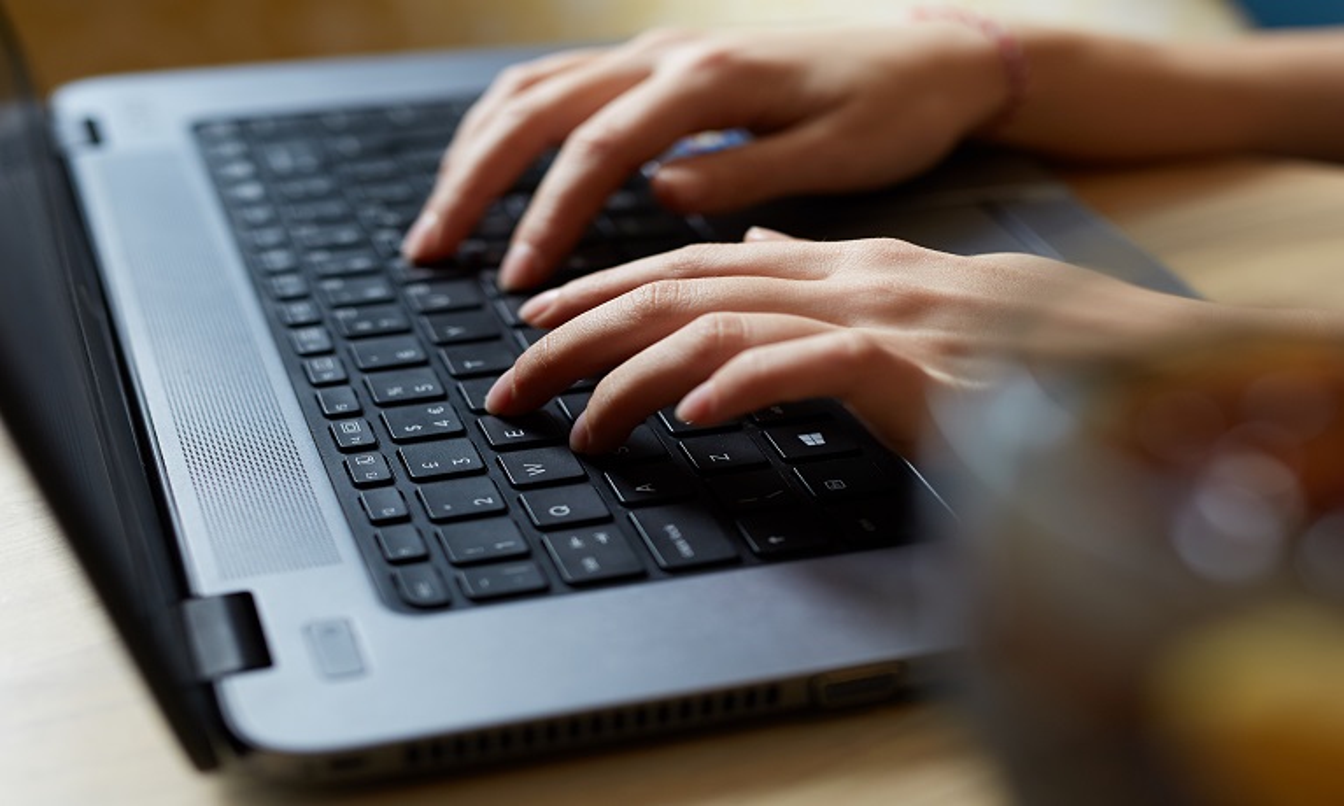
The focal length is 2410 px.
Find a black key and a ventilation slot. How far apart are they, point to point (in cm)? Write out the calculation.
Black key: at (684, 537), depth ≈ 44.2 cm
Ventilation slot: at (596, 729), depth ≈ 40.5 cm
Offset in the image plane ≈ 3.4 cm
Depth offset = 44.2 - 40.5 = 3.7 cm
Distance = √(offset in the image plane² + depth offset²) = √(3.4² + 3.7²) = 5.0 cm
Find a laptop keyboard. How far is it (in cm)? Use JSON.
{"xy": [447, 358], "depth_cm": 51.1}
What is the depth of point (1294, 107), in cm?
63.9
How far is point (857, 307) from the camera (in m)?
0.491
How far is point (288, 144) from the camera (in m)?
0.626
